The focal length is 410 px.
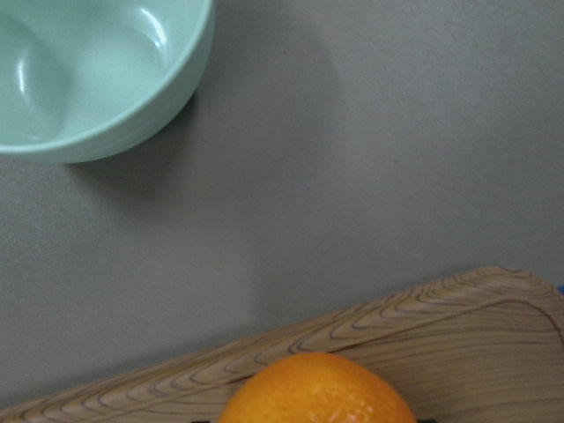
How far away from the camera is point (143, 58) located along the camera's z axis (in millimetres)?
213

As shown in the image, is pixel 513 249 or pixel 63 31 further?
pixel 63 31

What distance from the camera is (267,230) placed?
19.1cm

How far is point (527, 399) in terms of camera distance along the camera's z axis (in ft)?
0.52

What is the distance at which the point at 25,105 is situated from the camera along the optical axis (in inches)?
7.92

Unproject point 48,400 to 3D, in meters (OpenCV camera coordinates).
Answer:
(-0.099, 0.079, 0.173)

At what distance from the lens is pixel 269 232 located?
19.1 cm

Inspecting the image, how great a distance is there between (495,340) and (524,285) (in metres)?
0.03

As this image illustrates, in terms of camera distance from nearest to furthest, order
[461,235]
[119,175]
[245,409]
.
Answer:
[245,409] < [461,235] < [119,175]

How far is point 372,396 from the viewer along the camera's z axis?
4.81 inches

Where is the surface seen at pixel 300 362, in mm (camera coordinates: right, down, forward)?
(6, 47, 130)

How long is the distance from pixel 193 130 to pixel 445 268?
13.6 cm

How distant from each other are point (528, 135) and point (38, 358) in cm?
24.9

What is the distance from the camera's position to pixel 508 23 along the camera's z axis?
20.8cm

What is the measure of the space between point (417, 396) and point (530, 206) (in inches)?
3.86

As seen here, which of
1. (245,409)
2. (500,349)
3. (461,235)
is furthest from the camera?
(461,235)

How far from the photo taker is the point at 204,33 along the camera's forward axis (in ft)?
0.52

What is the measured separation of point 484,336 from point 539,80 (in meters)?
0.13

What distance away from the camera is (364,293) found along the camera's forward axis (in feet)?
0.59

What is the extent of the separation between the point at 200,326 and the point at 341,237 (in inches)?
2.95

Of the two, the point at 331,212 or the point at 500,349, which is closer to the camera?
the point at 500,349

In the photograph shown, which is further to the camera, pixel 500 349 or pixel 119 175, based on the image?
pixel 119 175

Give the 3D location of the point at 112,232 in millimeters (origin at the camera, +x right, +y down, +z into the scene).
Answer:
(-82, 9, 197)
